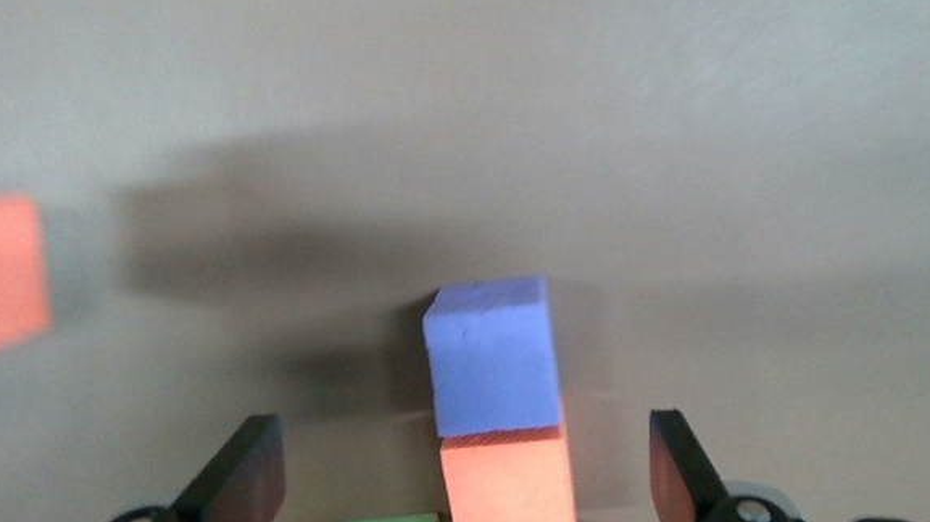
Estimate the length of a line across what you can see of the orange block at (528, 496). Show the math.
True size ≈ 5.7 cm
Edge pixels: (450, 504), (572, 492)
Size in pixels = √((572 − 450)² + (504 − 492)²) = 123 px
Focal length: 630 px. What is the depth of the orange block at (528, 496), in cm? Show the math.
Distance from the camera = focal length × true size / size in pixels = 630 × 5.7 / 123 = 29.2 cm
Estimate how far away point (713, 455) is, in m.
0.350
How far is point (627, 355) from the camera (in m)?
0.347
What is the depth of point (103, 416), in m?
0.367
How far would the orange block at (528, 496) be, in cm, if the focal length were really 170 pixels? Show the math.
Distance from the camera = focal length × true size / size in pixels = 170 × 5.7 / 123 = 7.9 cm
